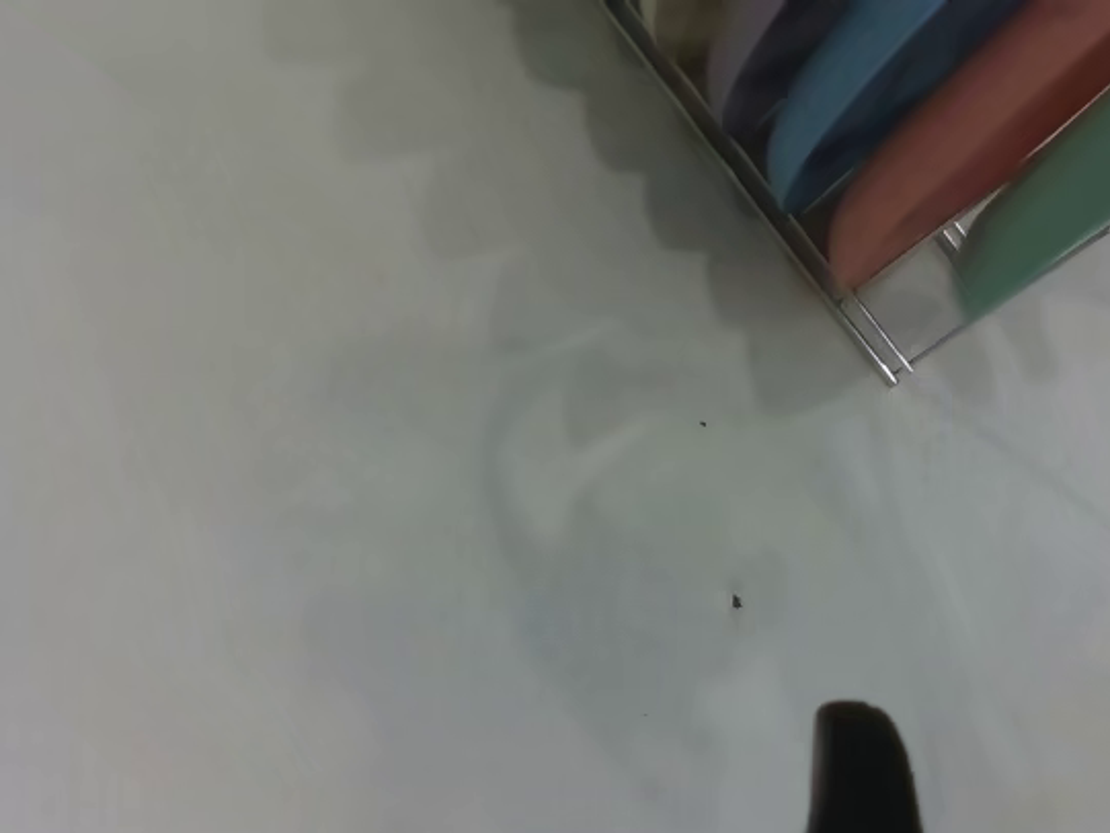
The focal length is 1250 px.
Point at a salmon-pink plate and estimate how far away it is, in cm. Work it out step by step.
Location: (985, 134)
Endpoints: (957, 70), (1029, 151)
Size in the image = √((1029 − 957)² + (151 − 70)²) = 108 px
Actual size ≈ 3.3 cm
Distance = focal length × actual size / size in the image = 1250 × 3.3 / 108 = 38.2 cm
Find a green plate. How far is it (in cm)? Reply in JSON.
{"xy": [1108, 163], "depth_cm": 34.5}
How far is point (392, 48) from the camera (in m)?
0.443
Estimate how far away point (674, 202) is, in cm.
49.2
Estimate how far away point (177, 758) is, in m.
0.318
